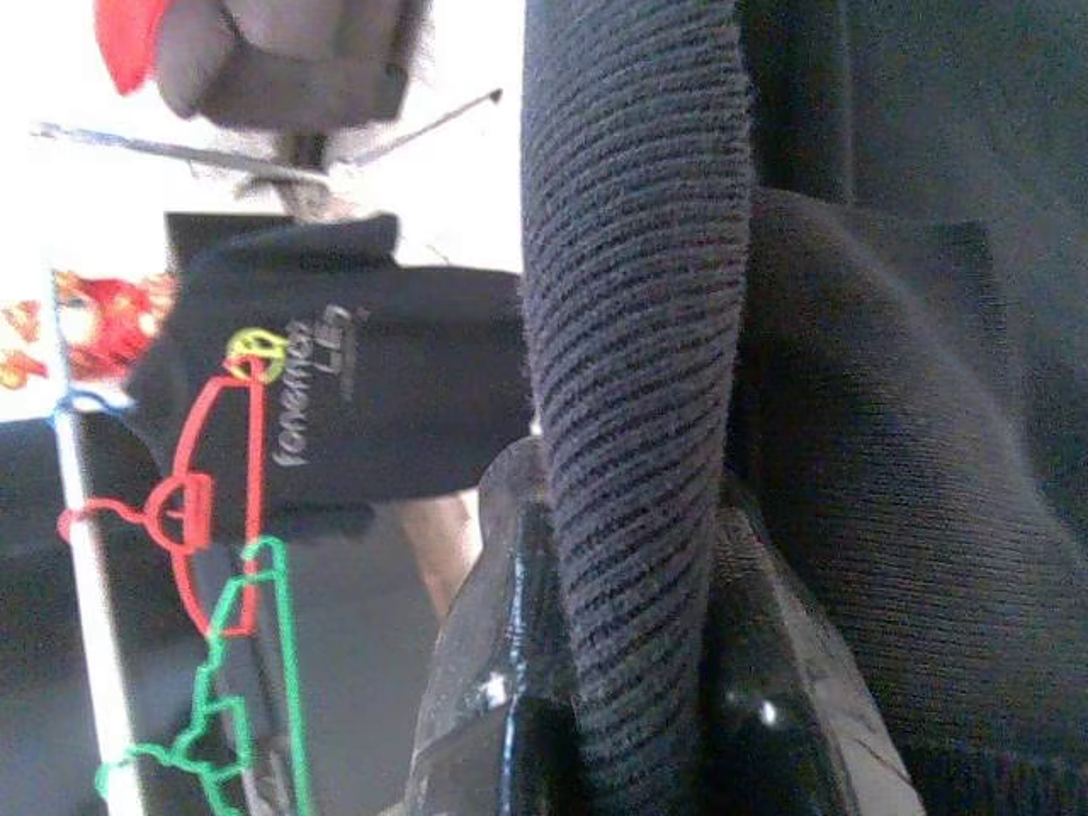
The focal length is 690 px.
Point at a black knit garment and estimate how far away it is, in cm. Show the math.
Pixel: (636, 85)
Edge pixels: (538, 407), (726, 407)
Span in pixels = 726 - 538 = 188 px
True span ≈ 1.7 cm
Depth = focal length × true span / span in pixels = 690 × 1.7 / 188 = 6.2 cm
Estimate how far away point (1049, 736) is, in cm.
8.0
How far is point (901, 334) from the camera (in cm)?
9.2
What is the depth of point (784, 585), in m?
0.066
